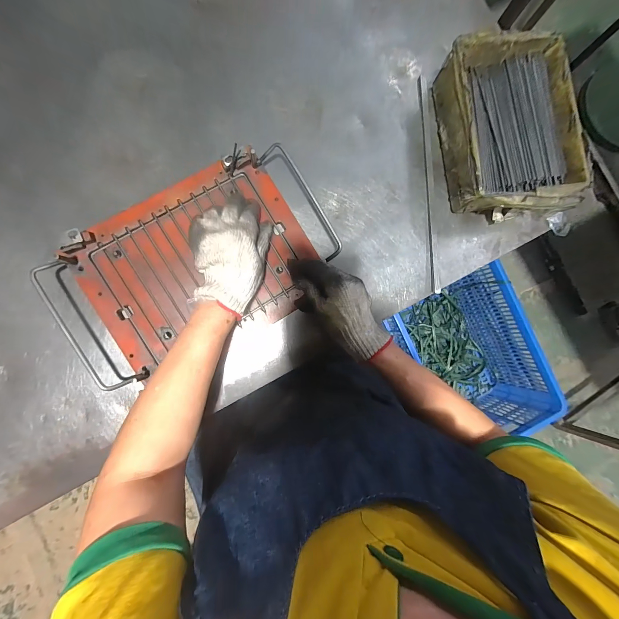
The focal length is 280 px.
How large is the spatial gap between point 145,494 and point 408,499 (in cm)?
21.2

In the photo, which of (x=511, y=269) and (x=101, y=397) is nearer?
(x=101, y=397)

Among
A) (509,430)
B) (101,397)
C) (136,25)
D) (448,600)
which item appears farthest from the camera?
(509,430)

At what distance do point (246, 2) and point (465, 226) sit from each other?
51.6 cm

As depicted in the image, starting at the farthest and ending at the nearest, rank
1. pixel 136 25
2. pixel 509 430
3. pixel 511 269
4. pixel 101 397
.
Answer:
pixel 511 269 > pixel 509 430 > pixel 136 25 > pixel 101 397

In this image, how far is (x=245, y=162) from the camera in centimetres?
42.0

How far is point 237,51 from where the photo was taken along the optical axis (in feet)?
1.488

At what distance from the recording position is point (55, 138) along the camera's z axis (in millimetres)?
419

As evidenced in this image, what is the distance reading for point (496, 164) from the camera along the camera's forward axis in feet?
1.448

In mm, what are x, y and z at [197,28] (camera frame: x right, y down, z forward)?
(-178, -448, 448)

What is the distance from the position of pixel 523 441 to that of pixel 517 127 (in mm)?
460

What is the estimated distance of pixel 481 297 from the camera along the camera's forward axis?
1053 millimetres

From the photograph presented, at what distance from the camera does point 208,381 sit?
31.5cm

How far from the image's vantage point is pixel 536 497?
23.4 cm

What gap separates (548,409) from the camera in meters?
0.919

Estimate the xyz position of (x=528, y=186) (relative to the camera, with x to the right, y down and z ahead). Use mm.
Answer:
(339, -191, 436)

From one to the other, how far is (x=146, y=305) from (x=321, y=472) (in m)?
0.318

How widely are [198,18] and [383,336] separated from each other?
22.78 inches

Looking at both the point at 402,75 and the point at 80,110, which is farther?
the point at 402,75

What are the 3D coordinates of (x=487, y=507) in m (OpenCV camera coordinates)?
(0.125, 0.139, 0.198)

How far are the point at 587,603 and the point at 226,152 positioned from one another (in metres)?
0.561

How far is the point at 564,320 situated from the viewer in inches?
49.41

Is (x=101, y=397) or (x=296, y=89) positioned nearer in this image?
(x=101, y=397)
